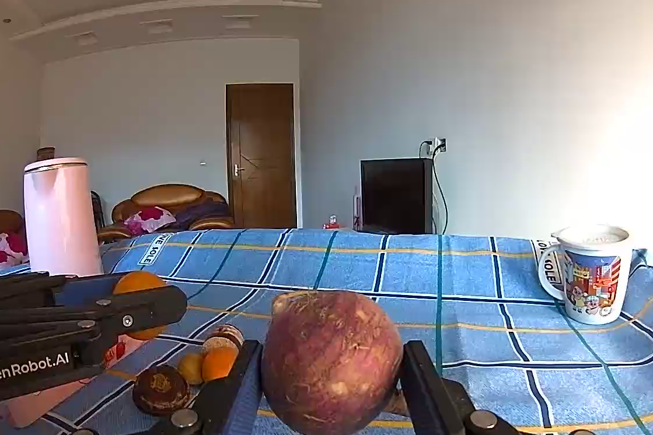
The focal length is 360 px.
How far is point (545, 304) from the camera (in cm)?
38.3
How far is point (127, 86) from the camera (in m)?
3.588
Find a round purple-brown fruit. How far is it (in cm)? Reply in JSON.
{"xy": [331, 364], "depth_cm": 9.5}
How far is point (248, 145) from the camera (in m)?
4.367
